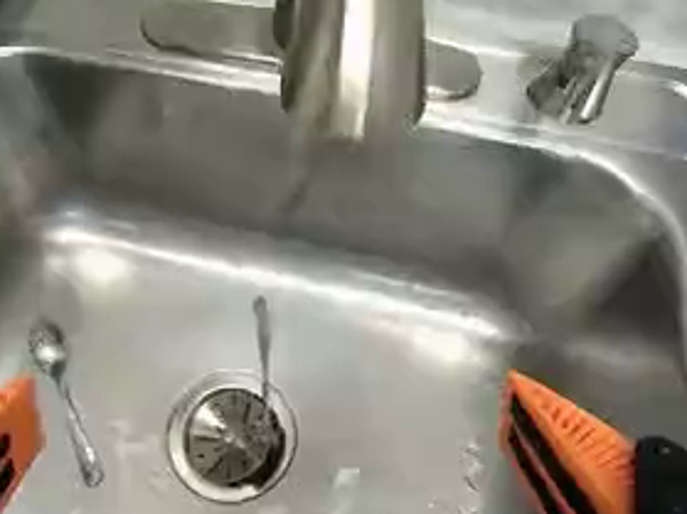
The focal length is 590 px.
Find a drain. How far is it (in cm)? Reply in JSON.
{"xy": [232, 441], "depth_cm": 52.4}
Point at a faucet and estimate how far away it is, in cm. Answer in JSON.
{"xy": [572, 84], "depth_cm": 40.3}
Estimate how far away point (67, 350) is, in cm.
54.9
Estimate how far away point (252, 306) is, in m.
0.57
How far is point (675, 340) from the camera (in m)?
0.36
